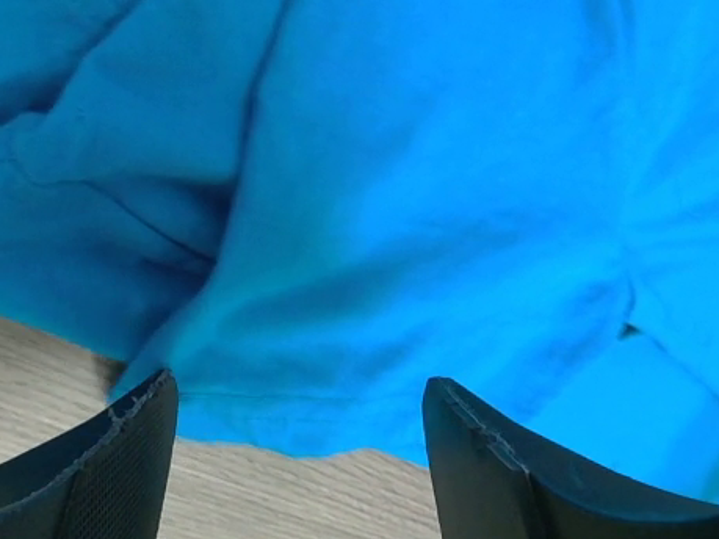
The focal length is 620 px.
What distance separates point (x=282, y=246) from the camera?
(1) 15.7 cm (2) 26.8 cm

1

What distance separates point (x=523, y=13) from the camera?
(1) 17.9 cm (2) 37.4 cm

1

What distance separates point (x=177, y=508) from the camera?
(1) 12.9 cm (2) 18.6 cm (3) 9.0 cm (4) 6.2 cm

2

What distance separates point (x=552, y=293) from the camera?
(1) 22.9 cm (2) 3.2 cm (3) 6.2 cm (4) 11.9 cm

1

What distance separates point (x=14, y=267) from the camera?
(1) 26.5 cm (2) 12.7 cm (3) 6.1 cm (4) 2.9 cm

2

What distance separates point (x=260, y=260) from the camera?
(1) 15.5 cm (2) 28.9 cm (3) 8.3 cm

1

